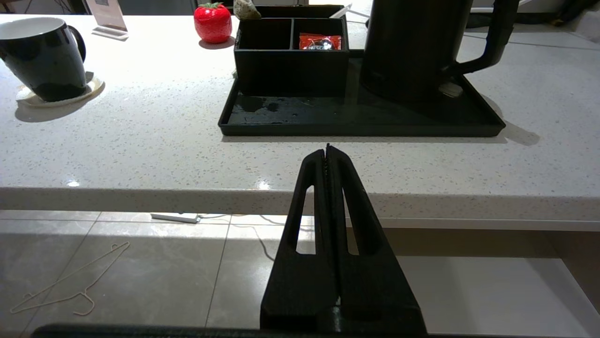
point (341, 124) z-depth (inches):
14.4
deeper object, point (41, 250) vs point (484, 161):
point (41, 250)
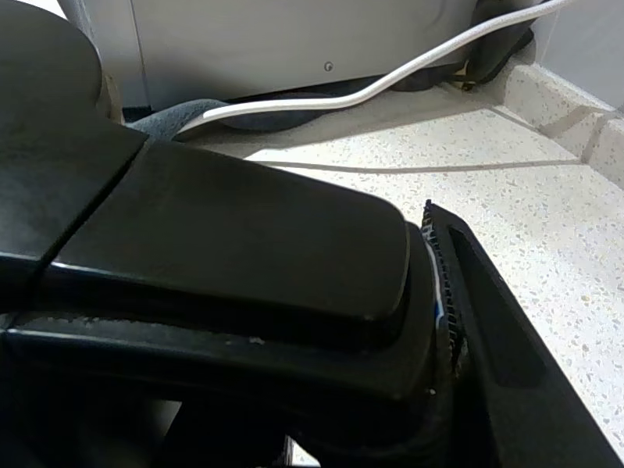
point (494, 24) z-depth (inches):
13.7
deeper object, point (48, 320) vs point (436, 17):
point (436, 17)
